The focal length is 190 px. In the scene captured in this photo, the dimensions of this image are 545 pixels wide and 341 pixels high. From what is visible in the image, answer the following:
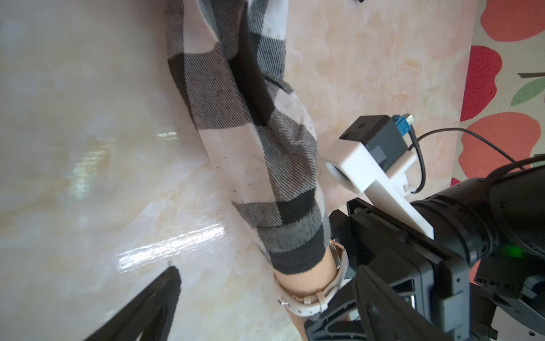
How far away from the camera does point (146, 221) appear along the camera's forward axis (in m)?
0.14

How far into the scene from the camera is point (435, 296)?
11.0 centimetres

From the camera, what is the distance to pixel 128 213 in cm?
13.4

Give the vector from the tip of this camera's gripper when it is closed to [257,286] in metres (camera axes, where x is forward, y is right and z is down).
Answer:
(0.111, -0.014, 0.069)

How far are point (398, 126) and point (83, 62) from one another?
0.633 ft

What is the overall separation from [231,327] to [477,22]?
79.3 centimetres

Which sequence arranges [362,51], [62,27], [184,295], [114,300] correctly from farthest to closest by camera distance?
[362,51], [184,295], [114,300], [62,27]

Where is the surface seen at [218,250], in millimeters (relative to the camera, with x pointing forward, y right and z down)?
(174, -48, 70)

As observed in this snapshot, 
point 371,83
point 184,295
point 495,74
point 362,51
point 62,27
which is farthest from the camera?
point 495,74

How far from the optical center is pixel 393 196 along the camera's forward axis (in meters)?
0.12

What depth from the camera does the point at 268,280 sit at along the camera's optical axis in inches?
8.37

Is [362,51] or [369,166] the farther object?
[362,51]

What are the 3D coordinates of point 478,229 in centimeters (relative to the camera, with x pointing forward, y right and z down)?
(14.0, 15.4, 4.2)

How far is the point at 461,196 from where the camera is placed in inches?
6.13

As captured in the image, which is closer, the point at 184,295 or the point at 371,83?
the point at 184,295

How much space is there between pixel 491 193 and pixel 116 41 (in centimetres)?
28.1

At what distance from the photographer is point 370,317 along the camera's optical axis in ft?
0.27

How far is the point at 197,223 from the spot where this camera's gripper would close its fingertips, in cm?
9.0

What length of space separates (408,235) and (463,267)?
0.092 ft

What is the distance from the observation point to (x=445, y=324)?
108 mm

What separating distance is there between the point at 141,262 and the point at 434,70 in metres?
0.51

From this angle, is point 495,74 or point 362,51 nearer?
point 362,51

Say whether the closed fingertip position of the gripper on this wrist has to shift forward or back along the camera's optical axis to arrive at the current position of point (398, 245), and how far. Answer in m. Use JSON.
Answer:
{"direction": "forward", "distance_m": 0.026}

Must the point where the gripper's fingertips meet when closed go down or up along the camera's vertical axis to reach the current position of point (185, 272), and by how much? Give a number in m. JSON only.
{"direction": "down", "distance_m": 0.032}

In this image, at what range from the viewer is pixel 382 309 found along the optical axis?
2.91 inches

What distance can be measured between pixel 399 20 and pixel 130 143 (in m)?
0.36

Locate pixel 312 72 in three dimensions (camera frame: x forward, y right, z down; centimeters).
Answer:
(20.1, 4.4, -9.4)
